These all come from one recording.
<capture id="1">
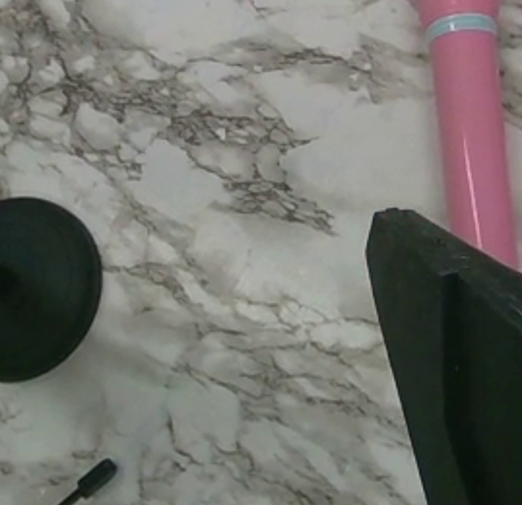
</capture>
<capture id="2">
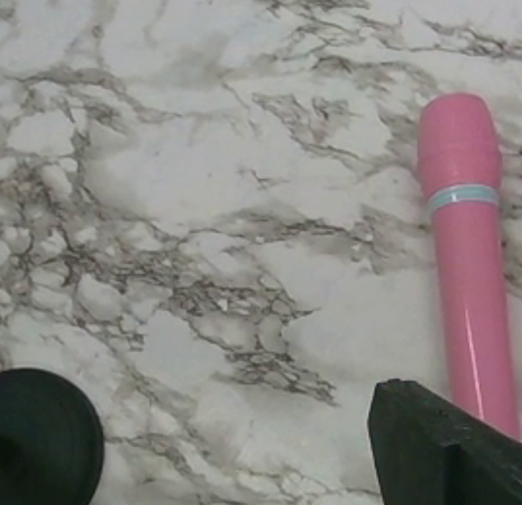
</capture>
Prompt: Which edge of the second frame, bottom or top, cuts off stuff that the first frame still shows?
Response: bottom

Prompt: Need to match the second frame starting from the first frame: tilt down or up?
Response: up

